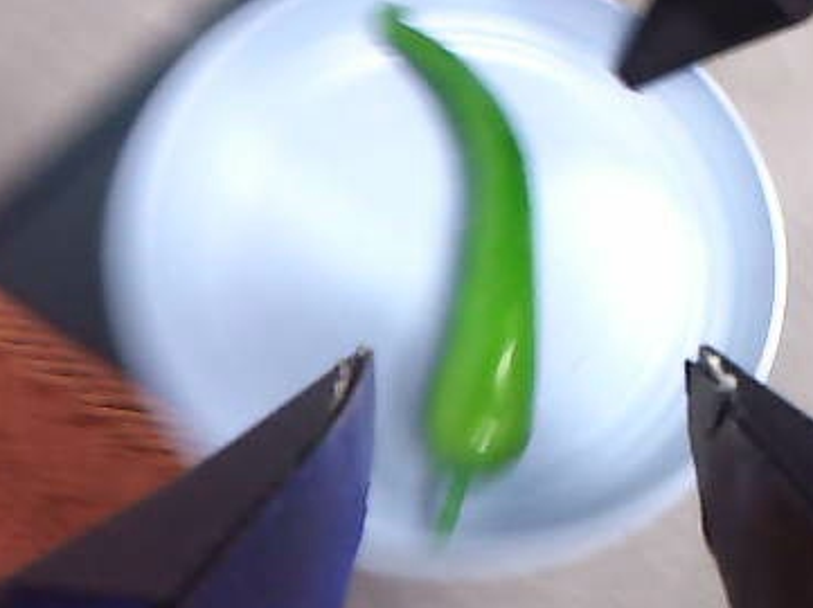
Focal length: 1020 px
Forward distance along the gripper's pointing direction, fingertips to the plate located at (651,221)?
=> ~26.5 cm
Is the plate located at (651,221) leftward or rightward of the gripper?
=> Right
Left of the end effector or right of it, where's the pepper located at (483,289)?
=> Left
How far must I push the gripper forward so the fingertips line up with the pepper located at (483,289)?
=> ~18.5 cm
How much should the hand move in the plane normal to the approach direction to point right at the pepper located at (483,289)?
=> Left 1.7 cm, down 7.9 cm
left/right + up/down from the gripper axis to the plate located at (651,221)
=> Right 4.7 cm, down 8.9 cm
